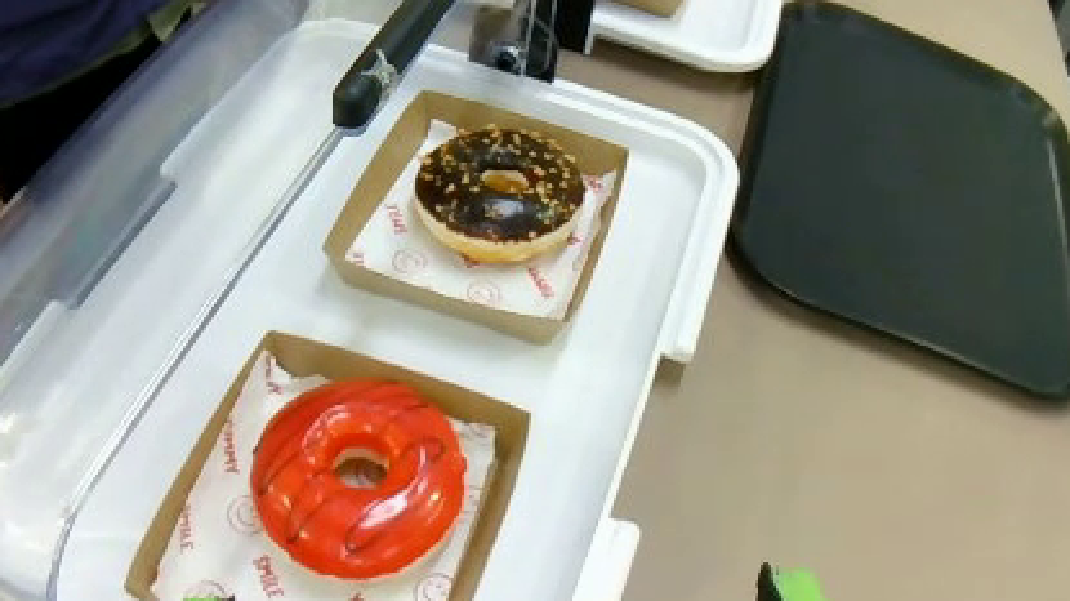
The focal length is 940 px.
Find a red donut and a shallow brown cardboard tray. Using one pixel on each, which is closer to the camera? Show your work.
Red donut: at (351, 530), depth ≈ 36.7 cm
Shallow brown cardboard tray: at (596, 156), depth ≈ 53.8 cm
Compare the depths: 36.7 < 53.8
Closer to the camera: red donut
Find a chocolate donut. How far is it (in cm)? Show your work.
Location: (498, 192)
Opposite edges: (416, 194), (583, 194)
Apparent size = 583 − 416 = 167 px
Physical size ≈ 9.2 cm
Depth = focal length × physical size / apparent size = 940 × 9.2 / 167 = 51.8 cm
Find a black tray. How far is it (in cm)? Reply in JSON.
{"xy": [906, 205], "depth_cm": 56.4}
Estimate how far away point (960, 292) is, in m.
0.520
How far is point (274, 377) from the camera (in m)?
0.433
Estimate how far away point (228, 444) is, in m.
0.411
